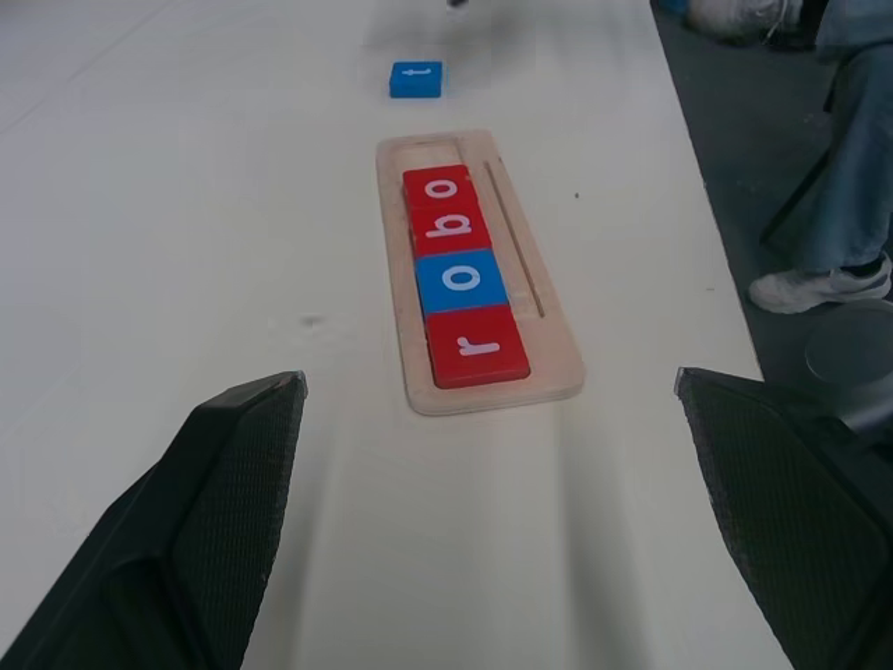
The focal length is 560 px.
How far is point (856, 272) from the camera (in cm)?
106.6
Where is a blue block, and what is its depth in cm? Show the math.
Pixel: (463, 279)
Opposite edges: (419, 286), (500, 275)
Apparent size = √((500 − 419)² + (286 − 275)²) = 82 px
Physical size ≈ 3.2 cm
Distance from the camera = focal length × physical size / apparent size = 560 × 3.2 / 82 = 21.9 cm
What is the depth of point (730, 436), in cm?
8.6
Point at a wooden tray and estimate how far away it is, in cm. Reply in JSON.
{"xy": [556, 363], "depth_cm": 19.3}
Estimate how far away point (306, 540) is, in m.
0.157
